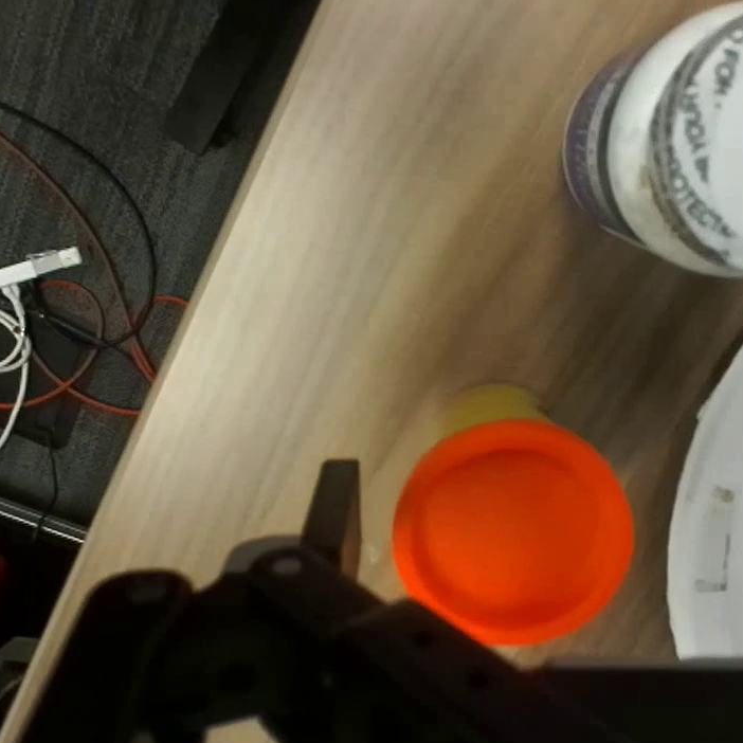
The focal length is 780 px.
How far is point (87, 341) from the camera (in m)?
1.295
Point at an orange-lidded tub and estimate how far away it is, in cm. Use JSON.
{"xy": [512, 531], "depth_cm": 16.5}
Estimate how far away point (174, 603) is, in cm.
10.5
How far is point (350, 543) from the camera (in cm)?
13.3
